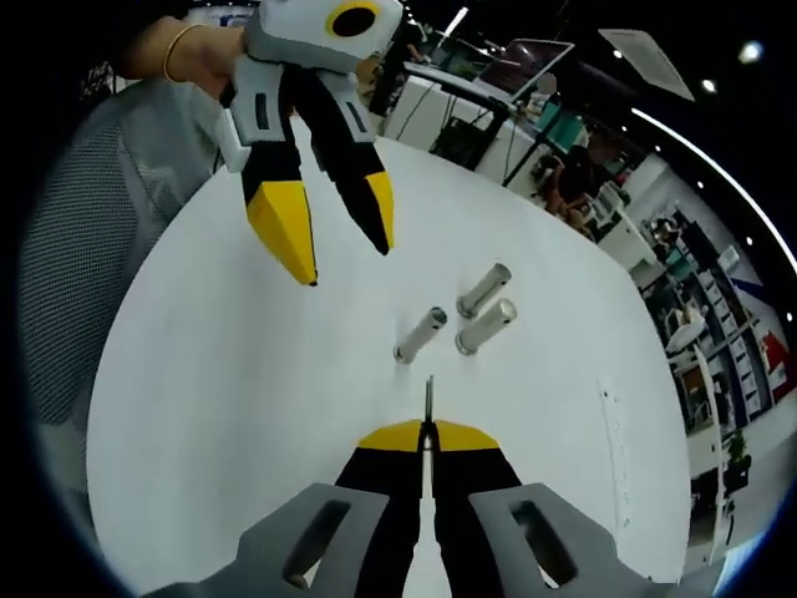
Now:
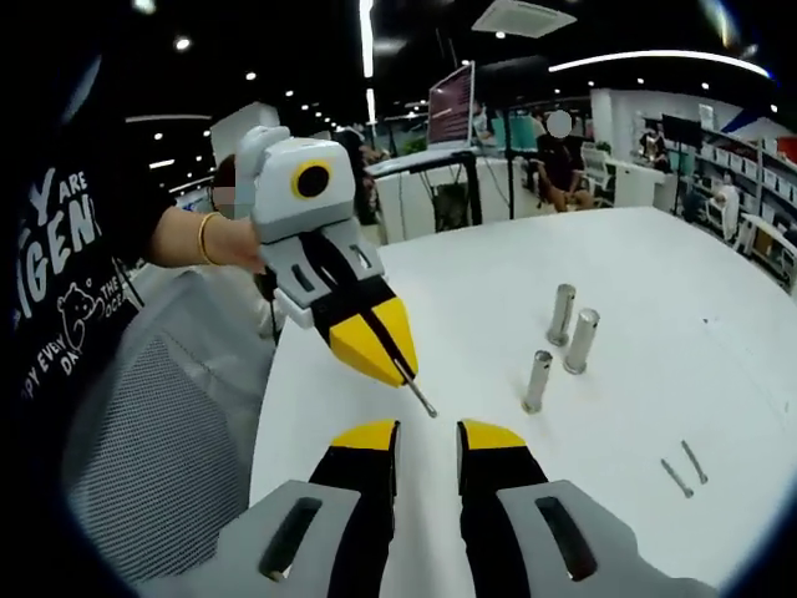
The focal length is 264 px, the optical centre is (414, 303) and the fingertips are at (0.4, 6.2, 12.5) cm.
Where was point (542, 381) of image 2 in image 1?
[424, 338]
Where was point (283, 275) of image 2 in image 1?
[242, 98]
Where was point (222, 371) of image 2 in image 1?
[153, 181]
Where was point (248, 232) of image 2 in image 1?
[234, 42]
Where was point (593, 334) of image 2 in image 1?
[500, 328]
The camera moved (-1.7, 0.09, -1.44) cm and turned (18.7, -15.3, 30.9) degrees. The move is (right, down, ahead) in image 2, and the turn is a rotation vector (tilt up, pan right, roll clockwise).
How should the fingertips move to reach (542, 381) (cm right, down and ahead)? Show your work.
In image 1: (424, 338)
Lens distortion: too large to triangulate
Depth by eye: about 17.3 cm
Right of the camera: about 9.4 cm
Down from the camera: about 5.8 cm
Offset = (right, down, depth) - fingertips = (9.4, 5.8, 17.3) - (0.4, 6.2, 12.5) = (9.0, -0.4, 4.8) cm
If I closed now, would that point be between the fingertips? no
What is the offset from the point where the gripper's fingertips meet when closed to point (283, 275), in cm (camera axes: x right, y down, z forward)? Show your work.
In image 1: (242, 98)
Lens distortion: too large to triangulate
Depth by eye: about 15.0 cm
Right of the camera: about -8.2 cm
Down from the camera: about -1.7 cm
Offset = (right, down, depth) - fingertips = (-8.2, -1.7, 15.0) - (0.4, 6.2, 12.5) = (-8.6, -7.9, 2.5) cm
If I closed now, would that point be between the fingertips? no
